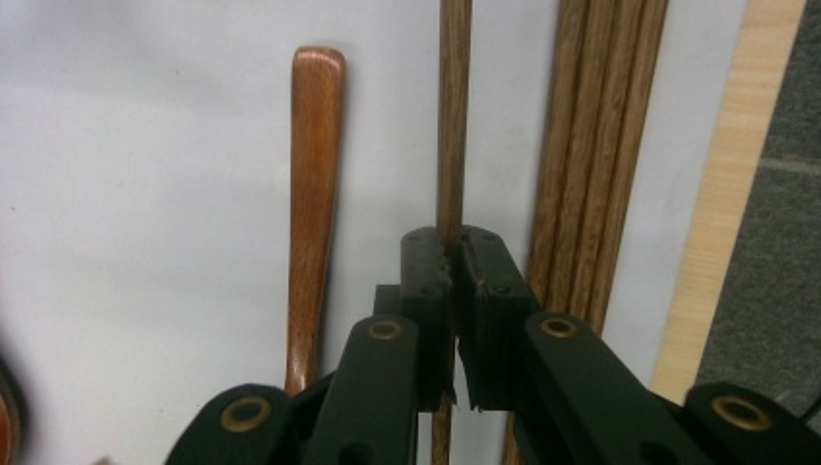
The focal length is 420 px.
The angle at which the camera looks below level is 79°.
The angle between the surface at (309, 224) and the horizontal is 2°.
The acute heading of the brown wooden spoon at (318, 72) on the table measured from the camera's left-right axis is 85°.
